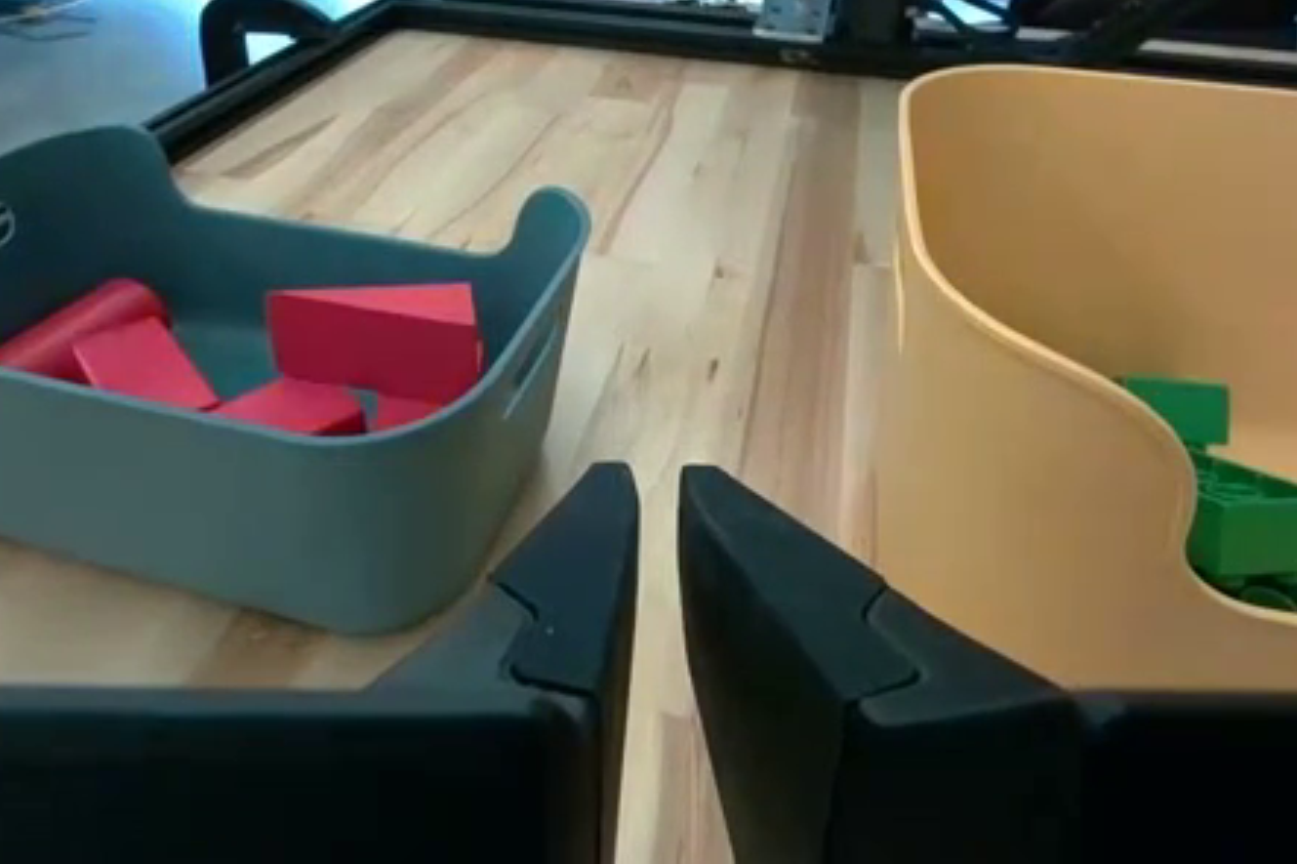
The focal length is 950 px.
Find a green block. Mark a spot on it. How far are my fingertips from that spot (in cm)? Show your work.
Where the fingertips would meet: at (661, 511), depth ≈ 11.0 cm
Green block: at (1263, 528), depth ≈ 24.0 cm
Ahead = object depth − fingertip depth = 24.0 − 11.0 = 13.0 cm
Right of the fingertips ≈ 16.6 cm
Down from the fingertips ≈ 2.8 cm
Straight-line distance = √(ahead² + right² + down²) = √(13.0² + 16.6² + 2.8²) = 21.3 cm
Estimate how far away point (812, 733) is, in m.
0.062
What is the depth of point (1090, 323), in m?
0.333
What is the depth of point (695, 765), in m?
0.246
